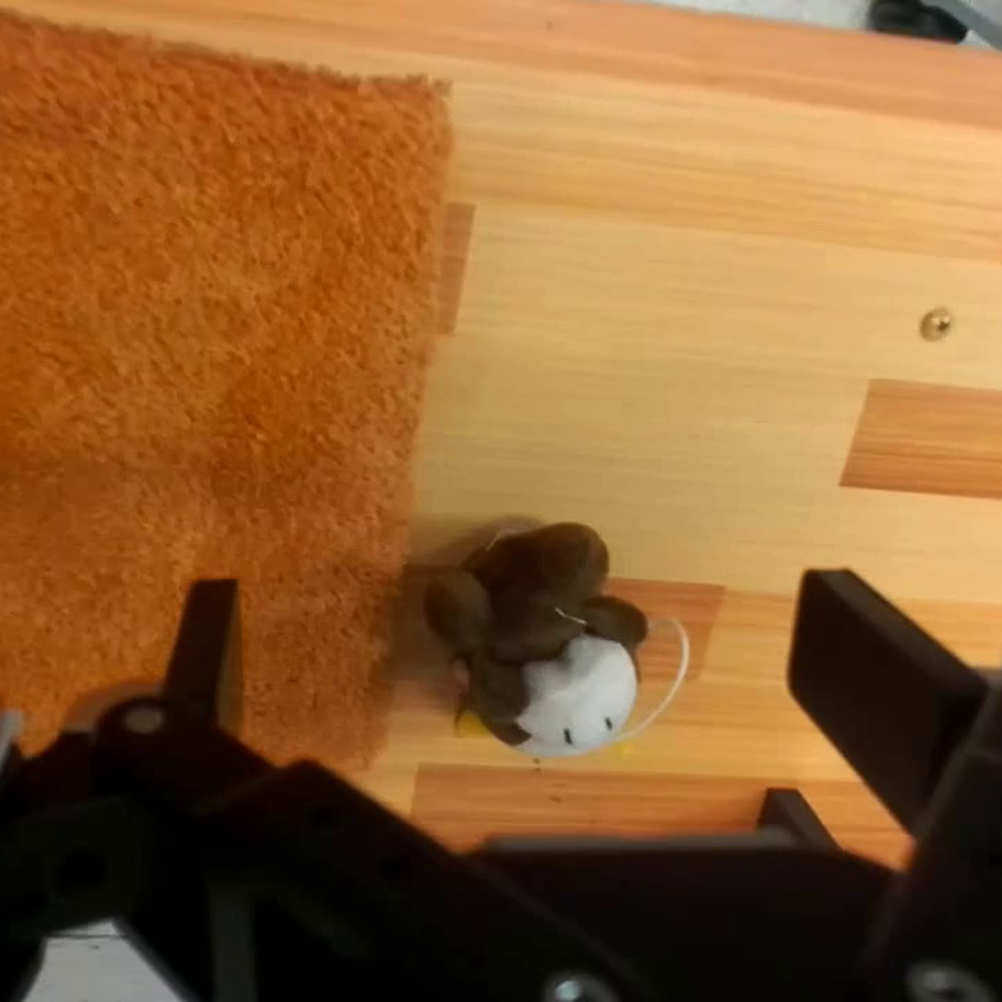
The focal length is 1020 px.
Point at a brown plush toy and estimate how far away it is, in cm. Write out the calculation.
Pixel: (518, 603)
Edge pixels: (467, 666), (606, 581)
Apparent span = √((606 - 467)² + (666 - 581)²) = 163 px
Real span ≈ 3.9 cm
Distance = focal length × real span / apparent span = 1020 × 3.9 / 163 = 24.4 cm
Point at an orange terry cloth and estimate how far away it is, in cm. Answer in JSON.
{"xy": [49, 248], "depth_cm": 21.8}
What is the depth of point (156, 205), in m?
0.217
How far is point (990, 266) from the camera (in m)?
0.248
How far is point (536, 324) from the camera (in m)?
0.244
